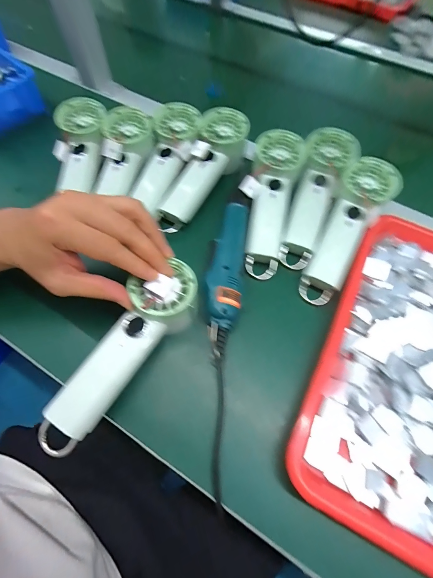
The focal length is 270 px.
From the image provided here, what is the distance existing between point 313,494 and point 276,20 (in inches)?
38.50

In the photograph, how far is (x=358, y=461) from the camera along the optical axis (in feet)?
0.81

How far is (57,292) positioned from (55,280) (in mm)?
12

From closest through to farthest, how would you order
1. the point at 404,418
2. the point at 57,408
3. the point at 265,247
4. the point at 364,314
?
the point at 57,408, the point at 404,418, the point at 364,314, the point at 265,247

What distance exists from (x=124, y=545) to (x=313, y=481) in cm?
26.0

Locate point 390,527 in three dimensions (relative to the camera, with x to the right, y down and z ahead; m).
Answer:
(0.139, 0.191, 0.219)

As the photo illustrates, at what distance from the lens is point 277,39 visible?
0.76 meters

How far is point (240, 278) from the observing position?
12.20 inches

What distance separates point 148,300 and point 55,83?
0.54 meters

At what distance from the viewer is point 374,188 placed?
1.113 ft

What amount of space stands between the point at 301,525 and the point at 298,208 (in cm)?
32.6

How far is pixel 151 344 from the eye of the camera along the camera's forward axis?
0.26 meters

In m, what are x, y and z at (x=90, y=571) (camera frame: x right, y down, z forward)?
(-0.122, 0.273, 0.265)

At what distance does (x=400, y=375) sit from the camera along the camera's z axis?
0.27 m

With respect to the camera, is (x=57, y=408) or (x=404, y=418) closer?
(x=57, y=408)

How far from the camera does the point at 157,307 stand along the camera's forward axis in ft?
0.85

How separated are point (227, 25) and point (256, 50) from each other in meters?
0.12

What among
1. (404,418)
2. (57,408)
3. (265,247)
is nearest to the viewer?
(57,408)

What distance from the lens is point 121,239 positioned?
0.23m

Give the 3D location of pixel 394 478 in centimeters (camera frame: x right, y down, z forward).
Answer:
(15.6, 16.6, 24.0)

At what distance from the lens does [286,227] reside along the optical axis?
1.131ft

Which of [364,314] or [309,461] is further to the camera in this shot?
[364,314]

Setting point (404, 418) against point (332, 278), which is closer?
point (404, 418)
